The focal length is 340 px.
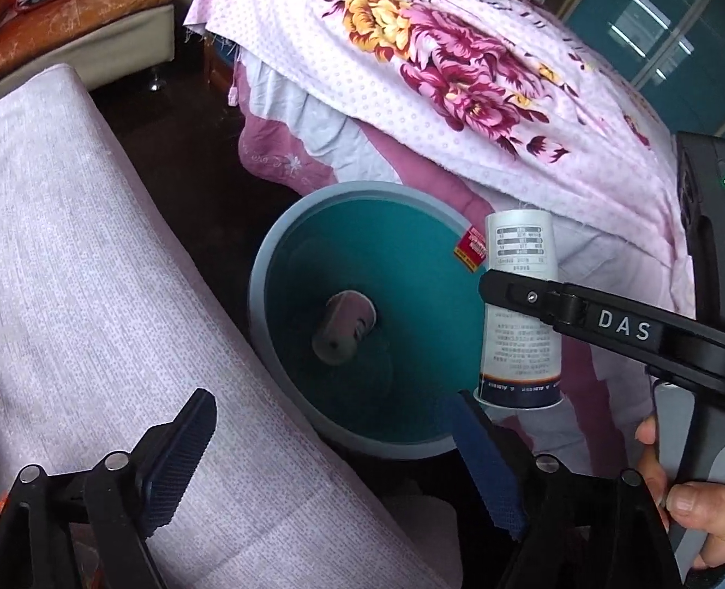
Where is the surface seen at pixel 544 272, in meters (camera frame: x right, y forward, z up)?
(0.099, 0.162, 0.013)

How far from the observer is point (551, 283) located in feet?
0.47

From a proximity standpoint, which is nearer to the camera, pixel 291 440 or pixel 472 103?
pixel 291 440

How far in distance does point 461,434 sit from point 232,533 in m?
0.11

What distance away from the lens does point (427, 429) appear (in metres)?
0.26

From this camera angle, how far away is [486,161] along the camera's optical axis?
28.4 centimetres

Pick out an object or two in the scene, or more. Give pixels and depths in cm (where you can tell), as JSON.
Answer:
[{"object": "pink paper cup", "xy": [342, 326]}, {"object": "round teal bin", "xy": [397, 236], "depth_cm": 34.5}, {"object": "floral bedspread", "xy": [449, 61], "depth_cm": 24.7}, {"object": "table", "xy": [67, 280], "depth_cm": 13.0}, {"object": "sofa", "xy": [67, 12]}, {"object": "yoghurt cup", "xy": [522, 347], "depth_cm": 16.2}]

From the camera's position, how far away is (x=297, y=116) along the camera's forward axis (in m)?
0.45

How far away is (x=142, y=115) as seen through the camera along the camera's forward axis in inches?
31.52

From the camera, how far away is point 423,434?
24.6 centimetres

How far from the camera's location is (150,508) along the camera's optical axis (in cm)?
5.5

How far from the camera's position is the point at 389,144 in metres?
0.36

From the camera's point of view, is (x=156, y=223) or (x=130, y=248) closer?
(x=130, y=248)

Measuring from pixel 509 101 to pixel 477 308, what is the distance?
20.1 cm

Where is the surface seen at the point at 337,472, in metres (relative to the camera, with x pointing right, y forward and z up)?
(-0.010, 0.144, -0.084)

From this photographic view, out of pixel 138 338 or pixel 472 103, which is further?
pixel 472 103

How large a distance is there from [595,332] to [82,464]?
0.744ft

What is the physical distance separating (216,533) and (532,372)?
0.17m
